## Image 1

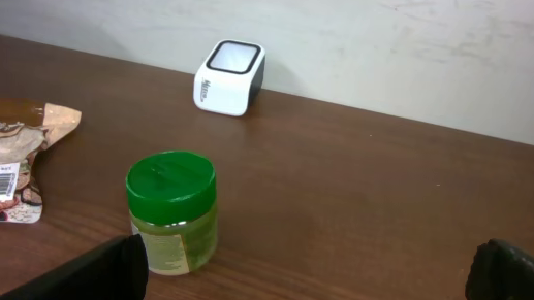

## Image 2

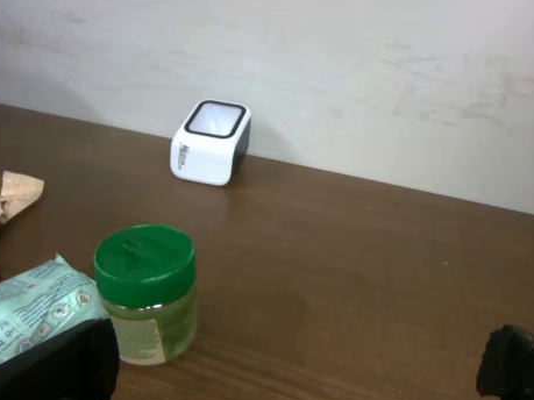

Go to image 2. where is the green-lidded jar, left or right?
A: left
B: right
A
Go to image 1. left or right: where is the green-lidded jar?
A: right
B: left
B
